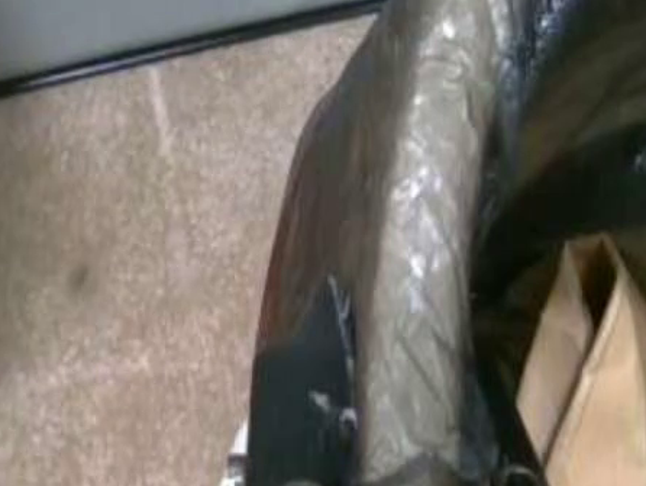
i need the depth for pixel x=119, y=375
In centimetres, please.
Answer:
55.5 cm
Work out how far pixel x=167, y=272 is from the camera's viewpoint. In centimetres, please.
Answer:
60.7 cm
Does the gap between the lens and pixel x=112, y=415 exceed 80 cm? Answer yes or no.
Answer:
No
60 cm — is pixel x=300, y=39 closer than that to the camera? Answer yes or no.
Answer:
No
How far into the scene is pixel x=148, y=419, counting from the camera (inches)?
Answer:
21.1 in
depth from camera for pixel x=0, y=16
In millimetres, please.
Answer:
670 mm
